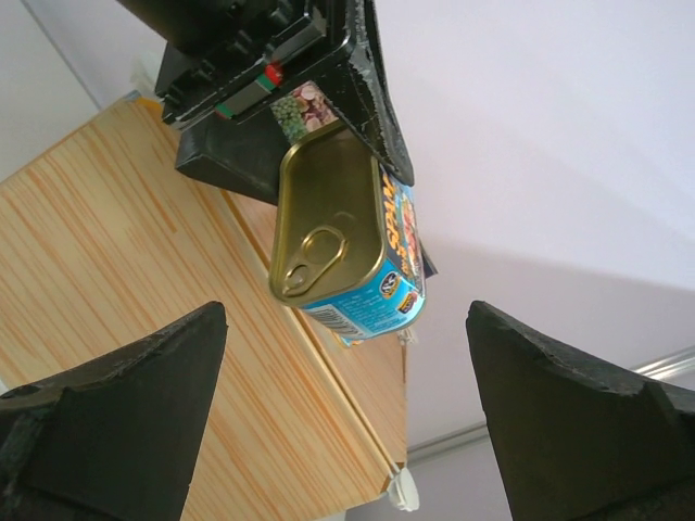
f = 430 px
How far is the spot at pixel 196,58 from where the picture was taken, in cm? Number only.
16
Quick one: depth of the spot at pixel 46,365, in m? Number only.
0.39
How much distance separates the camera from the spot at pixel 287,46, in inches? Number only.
6
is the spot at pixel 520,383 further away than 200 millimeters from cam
No.
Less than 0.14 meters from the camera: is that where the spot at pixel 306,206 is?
No.
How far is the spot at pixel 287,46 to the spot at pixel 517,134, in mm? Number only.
636
